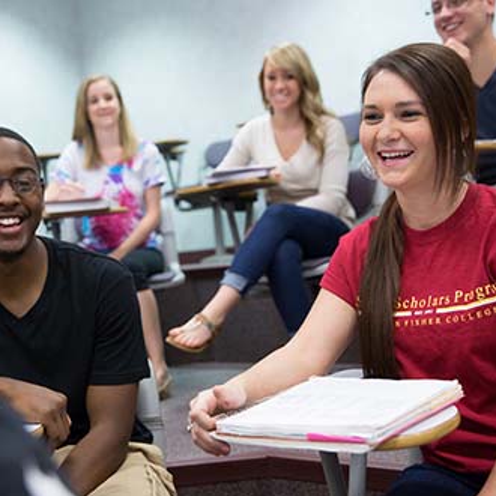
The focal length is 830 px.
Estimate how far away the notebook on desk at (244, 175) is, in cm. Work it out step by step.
Endpoints: (207, 177), (273, 170)
Actual size ≈ 25.5 cm
Size in pixels = √((273 − 207)² + (177 − 170)²) = 66 px
Distance = focal length × actual size / size in pixels = 830 × 25.5 / 66 = 320.7 cm
